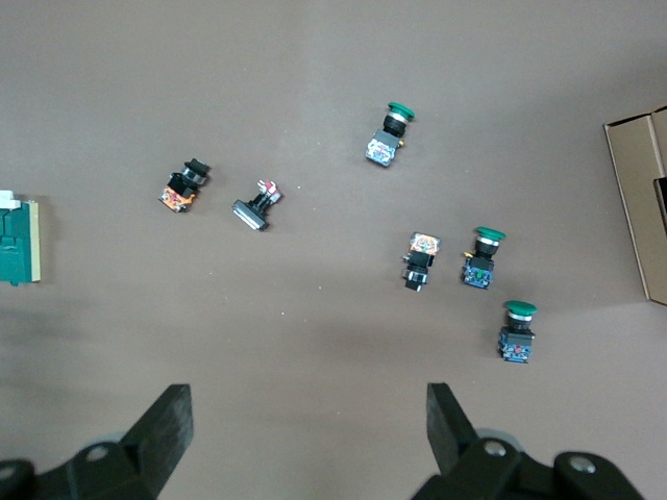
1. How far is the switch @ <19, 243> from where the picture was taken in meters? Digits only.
0.578
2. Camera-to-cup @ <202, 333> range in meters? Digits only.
Not in frame
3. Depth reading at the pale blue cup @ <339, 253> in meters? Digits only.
Not in view
